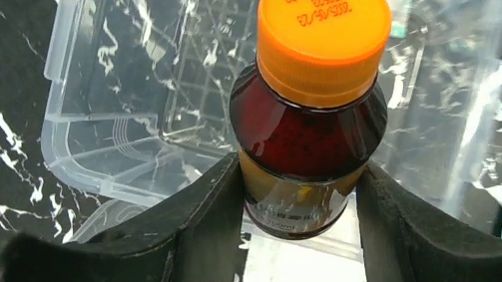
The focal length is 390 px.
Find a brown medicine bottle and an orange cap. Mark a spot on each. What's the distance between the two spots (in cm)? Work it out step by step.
Brown medicine bottle: pixel (308, 119), depth ~ 8.9 cm
Orange cap: pixel (324, 20), depth ~ 7.8 cm
Gap in the image plane ~ 2.0 cm
Depth gap = 8.9 - 7.8 = 1.1 cm
Total distance = sqrt(gap in the image plane**2 + depth gap**2) = sqrt(2.0**2 + 1.1**2) = 2.3 cm
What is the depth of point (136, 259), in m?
0.054
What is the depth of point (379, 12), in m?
0.080
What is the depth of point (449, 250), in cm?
5.9
